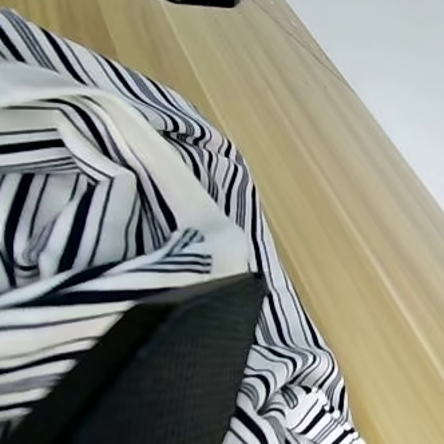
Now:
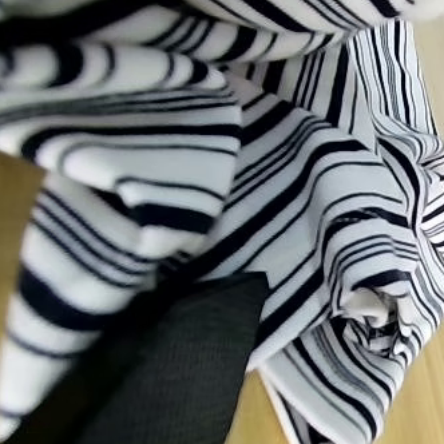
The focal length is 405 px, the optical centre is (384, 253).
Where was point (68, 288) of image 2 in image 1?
out of view
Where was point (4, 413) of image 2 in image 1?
out of view
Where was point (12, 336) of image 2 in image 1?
out of view
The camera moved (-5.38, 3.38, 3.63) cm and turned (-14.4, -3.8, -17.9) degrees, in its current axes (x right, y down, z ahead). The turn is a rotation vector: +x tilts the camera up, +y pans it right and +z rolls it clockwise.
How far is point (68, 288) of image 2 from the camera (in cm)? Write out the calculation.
In image 1: out of view, so can't triangulate
Estimated depth ≈ 7.1 cm
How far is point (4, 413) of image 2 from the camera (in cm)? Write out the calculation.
In image 1: out of view, so can't triangulate
Estimated depth ≈ 6.8 cm
